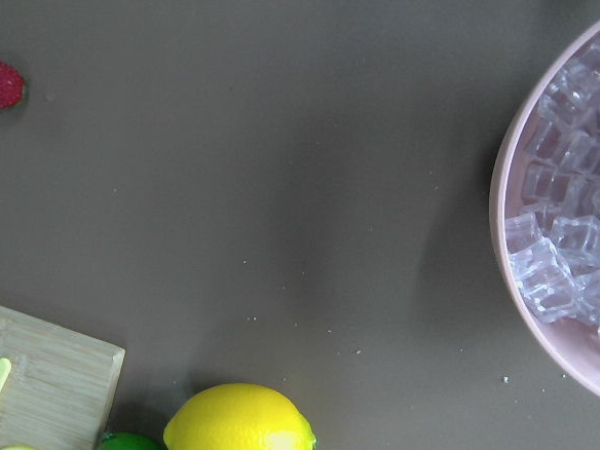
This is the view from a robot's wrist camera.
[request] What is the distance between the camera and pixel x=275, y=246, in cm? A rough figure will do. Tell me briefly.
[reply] Close to 32 cm.
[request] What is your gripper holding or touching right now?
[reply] Nothing that can be seen.
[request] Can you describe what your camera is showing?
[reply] A dark grey surface holds a yellow lemon, part of a green item, the corner of a wooden board, a red berry-like item at the left edge, and a pink bowl of clear ice-like cubes on the right.
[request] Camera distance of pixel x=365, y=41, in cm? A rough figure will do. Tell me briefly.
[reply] 30 cm, roughly.
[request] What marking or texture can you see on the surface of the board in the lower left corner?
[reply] The board has a light wood grain with fine streaks running along it.
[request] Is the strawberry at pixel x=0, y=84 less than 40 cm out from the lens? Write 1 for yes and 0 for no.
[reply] 1
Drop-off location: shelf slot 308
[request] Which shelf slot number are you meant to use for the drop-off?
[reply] Slot 308
